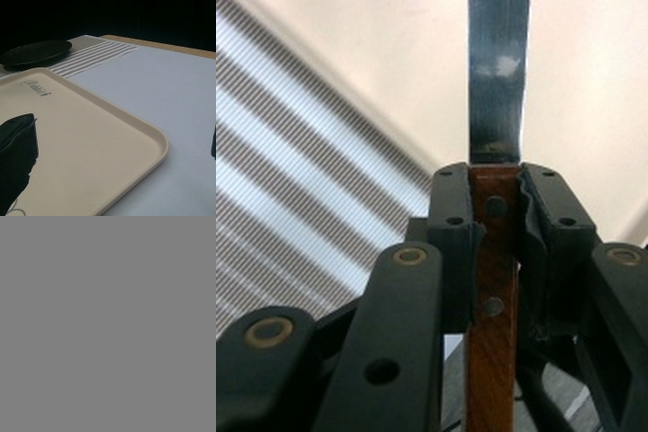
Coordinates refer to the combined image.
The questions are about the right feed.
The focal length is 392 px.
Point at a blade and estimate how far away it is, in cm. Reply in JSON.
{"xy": [499, 81], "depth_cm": 9.2}
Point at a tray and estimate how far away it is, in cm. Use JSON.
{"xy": [645, 108], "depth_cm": 21.1}
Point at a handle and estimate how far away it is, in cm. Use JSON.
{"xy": [493, 324], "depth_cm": 10.3}
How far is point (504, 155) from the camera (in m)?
0.10
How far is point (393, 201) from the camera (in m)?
0.18
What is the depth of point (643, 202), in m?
0.21
